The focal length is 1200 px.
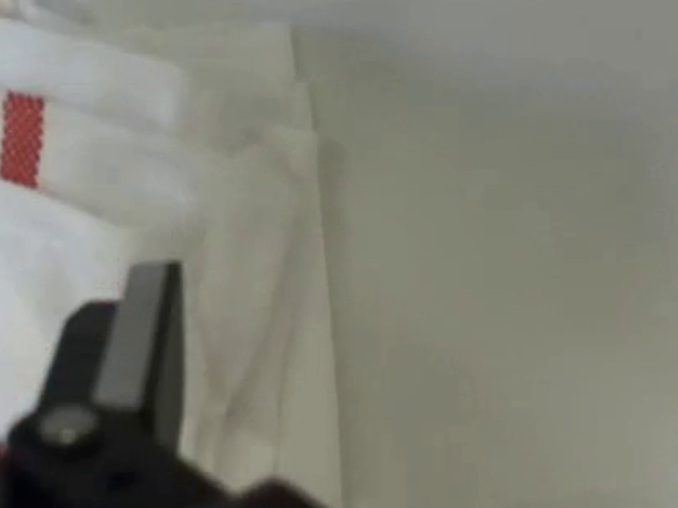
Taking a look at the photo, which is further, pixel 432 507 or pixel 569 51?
pixel 432 507

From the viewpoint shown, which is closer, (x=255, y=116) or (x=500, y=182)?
(x=255, y=116)

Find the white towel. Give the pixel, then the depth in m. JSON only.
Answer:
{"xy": [146, 154], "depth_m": 0.256}

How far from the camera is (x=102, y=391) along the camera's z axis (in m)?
0.126

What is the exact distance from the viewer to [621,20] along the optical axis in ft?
0.997

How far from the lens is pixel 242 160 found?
272mm

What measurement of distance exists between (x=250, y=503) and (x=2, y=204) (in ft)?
0.556

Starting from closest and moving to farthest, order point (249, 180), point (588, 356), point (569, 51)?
point (249, 180) < point (569, 51) < point (588, 356)

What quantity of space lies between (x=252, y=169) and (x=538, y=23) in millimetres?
86

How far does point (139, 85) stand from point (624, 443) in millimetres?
170

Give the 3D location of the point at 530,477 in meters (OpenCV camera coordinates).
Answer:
(0.053, 0.062, 0.342)

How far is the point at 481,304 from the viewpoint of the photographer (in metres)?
0.327

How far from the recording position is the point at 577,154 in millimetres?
314

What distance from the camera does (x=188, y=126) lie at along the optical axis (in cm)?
26.2

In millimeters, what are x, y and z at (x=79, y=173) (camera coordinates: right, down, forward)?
(-56, -17, 256)

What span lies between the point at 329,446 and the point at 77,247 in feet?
0.364

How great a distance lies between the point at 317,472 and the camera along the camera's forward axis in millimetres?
333

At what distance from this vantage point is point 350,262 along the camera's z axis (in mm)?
324
